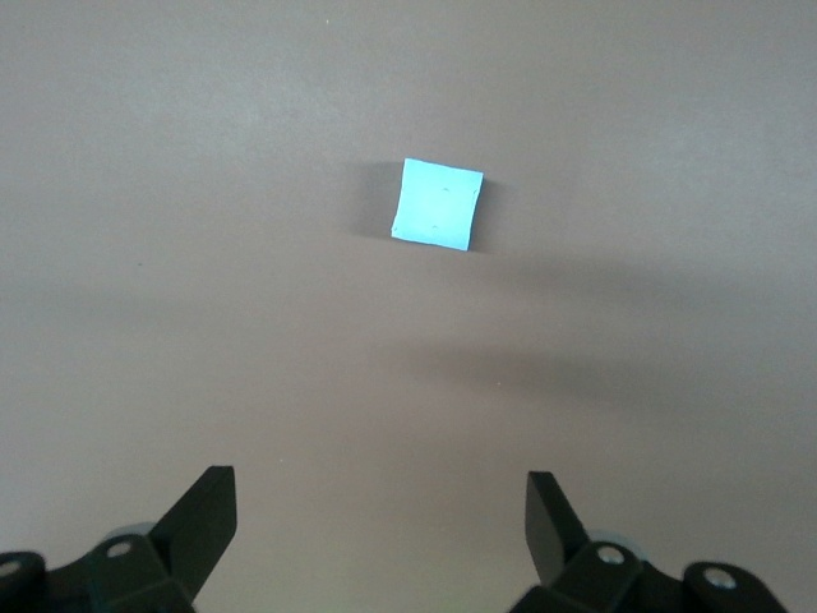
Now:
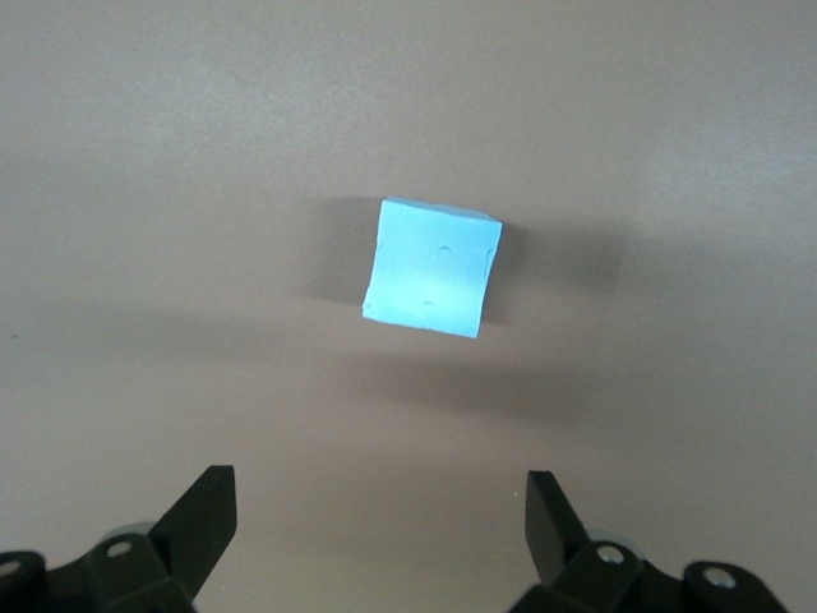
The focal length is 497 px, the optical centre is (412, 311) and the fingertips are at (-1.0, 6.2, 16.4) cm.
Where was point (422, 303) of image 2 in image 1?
[431, 226]
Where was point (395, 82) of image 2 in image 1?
[412, 82]
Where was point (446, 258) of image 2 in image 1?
[446, 196]
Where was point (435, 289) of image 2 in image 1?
[440, 217]
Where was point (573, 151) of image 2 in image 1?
[535, 128]
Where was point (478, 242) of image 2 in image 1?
[467, 185]
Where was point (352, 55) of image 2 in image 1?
[384, 65]
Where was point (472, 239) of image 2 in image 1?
[464, 183]
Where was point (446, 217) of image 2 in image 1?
[446, 169]
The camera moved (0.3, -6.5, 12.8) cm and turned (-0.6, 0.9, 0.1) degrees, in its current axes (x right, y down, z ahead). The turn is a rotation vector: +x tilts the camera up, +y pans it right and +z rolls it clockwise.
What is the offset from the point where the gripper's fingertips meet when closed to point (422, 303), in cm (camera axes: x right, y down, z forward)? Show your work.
In image 1: (431, 226)
Lens distortion: small
With the camera's turn undone = (431, 226) rotated by (0.6, -0.9, -0.1) degrees = (423, 221)
Parallax in y = 221 − 303 = -82 px
Pixels from centre = 221 − 311 = -90 px
Depth = (focal length × move down − pixels from centre × move ahead) / parallax = (497 × (-6.5) − (-90) × 12.8) / (-82) = (-3230.5 − (-1152)) / (-82) = -2078.5 / (-82) = 25.3 cm
Right of the camera = (x − centre x) × depth / focal length = (422 − 412) × 25.3 / 497 = 0.5 cm
Down from the camera = (y − centre y) × depth / focal length = (303 − 311) × 25.3 / 497 = -0.4 cm
From the fingertips = (right, down, depth) − fingertips = (0.5, -0.4, 25.3) − (-1.0, 6.2, 16.4) = (1.5, -6.6, 8.9) cm
Would closing now pinch that exact spot? no
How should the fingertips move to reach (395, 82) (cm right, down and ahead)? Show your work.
In image 1: (412, 82)
Lens distortion: small
With the camera's turn undone = (412, 82) rotated by (0.6, -0.9, -0.1) degrees = (404, 76)
Parallax in x = 404 − 395 = 9 px, too small to triangulate
Depth by eye ≈ 27.7 cm
Right of the camera = (x − centre x) × depth / focal length = (395 − 412) × 27.7 / 497 = -0.9 cm
Down from the camera = (y − centre y) × depth / focal length = (82 − 311) × 27.7 / 497 = -12.8 cm
From the fingertips = (right, down, depth) − fingertips = (-0.9, -12.8, 27.7) − (-1.0, 6.2, 16.4) = (0.1, -19.0, 11.3) cm
Would closing now pinch that exact spot? no
